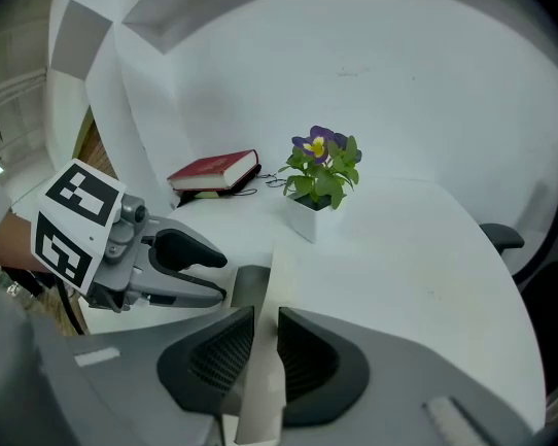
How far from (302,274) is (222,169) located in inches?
12.05

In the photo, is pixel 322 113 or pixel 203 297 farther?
pixel 322 113

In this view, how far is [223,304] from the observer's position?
159mm

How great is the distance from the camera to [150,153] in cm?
38.8

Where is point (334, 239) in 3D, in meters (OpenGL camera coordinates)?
(0.086, -0.025, -0.236)

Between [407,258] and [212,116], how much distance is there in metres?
0.626

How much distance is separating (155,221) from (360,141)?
0.485 meters

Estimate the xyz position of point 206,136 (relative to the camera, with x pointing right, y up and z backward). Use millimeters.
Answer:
(-257, 317, -493)

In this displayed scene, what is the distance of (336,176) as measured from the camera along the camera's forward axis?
0.178 m

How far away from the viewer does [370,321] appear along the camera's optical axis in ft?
0.426

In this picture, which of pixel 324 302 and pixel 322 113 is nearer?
pixel 324 302

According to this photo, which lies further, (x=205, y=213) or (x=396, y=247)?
(x=205, y=213)

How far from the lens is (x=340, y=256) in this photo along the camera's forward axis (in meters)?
0.206

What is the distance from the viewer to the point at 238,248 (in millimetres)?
253

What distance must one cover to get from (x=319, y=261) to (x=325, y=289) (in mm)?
45

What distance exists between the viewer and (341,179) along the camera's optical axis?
182 mm

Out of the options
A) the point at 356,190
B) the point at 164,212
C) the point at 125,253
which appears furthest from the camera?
the point at 164,212

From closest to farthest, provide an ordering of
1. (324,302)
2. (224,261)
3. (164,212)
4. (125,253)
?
(125,253) < (324,302) < (224,261) < (164,212)

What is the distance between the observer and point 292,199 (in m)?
0.233

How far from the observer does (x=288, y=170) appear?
49.8 centimetres

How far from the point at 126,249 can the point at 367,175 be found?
1.753 ft

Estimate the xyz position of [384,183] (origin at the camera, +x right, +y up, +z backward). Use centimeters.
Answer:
(27.8, 10.5, -36.6)

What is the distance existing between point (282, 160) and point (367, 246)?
14.70 inches
